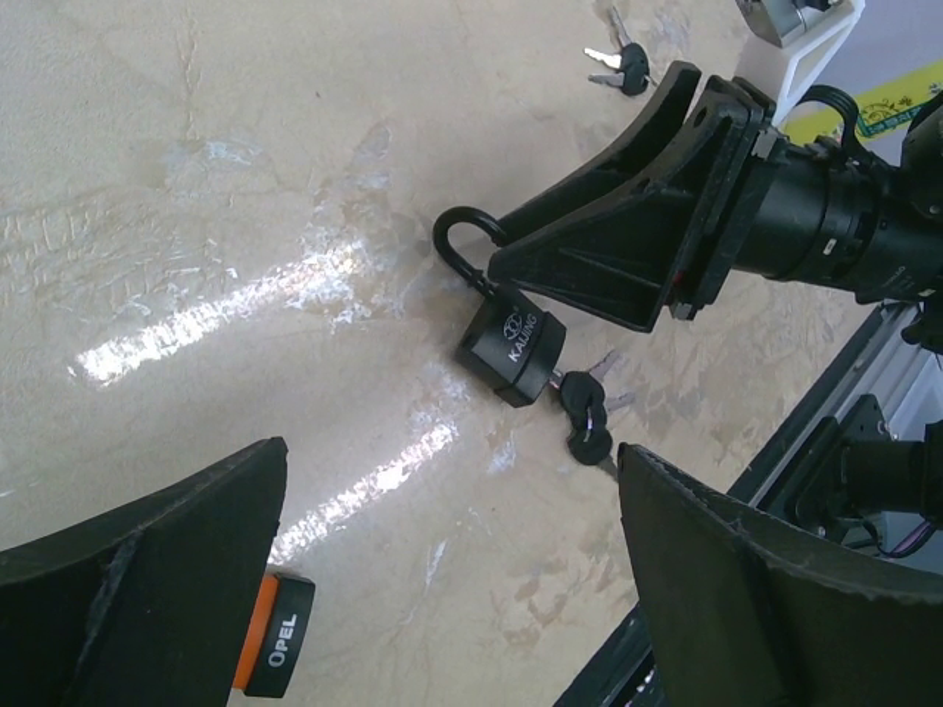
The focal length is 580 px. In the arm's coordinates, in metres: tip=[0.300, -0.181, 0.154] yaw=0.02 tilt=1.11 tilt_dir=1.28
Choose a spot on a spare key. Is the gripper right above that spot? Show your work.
Spare key: at (618, 62)
Going straight down, the gripper lands at: (299, 457)
Offset right in the picture: about 0.218 m
Offset up in the picture: about 0.295 m
Picture right, in the arm's axes = (cos(yaw), sin(yaw)) = (cos(0.02), sin(0.02)) = (1.000, 0.020)
Picture up, in the arm's axes = (-sin(yaw), cos(yaw)) = (-0.020, 1.000)
Move = offset right * picture right + offset up * picture up = 0.218 * (1.000, 0.020) + 0.295 * (-0.020, 1.000) = (0.212, 0.299) m
Goal = tip + move = (0.300, -0.181) + (0.212, 0.299) = (0.512, 0.118) m
Distance to move = sqrt(0.212^2 + 0.299^2) = 0.367 m
Lined up (within 0.02 m)? 0.367 >= 0.02, so no
